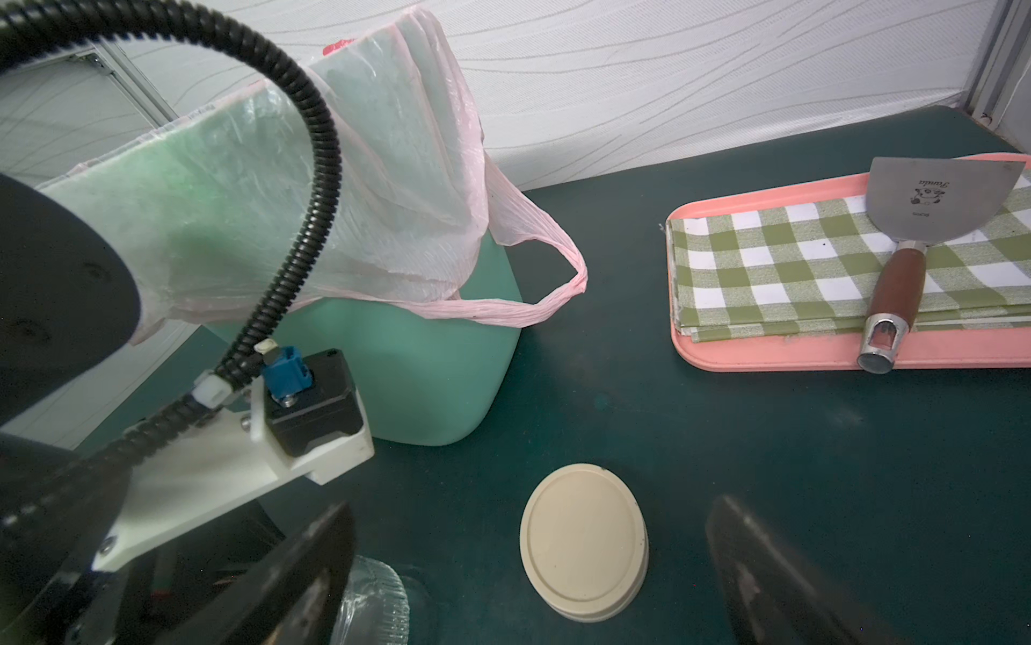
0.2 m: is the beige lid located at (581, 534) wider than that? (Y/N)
N
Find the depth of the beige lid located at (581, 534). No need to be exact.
about 9 in
